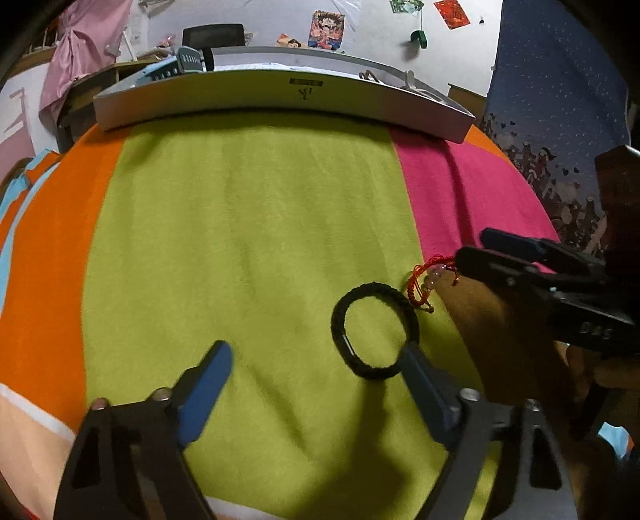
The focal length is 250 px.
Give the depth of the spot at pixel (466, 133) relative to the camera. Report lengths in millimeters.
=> Roughly 178 mm
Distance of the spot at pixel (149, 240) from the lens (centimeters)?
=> Roughly 10.9 cm
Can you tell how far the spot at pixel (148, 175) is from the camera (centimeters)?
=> Roughly 12.1 cm
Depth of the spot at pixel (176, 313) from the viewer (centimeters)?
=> Roughly 10.3 cm
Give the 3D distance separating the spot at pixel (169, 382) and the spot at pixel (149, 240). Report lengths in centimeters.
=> Roughly 7.3 cm
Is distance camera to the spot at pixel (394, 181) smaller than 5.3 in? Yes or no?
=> No
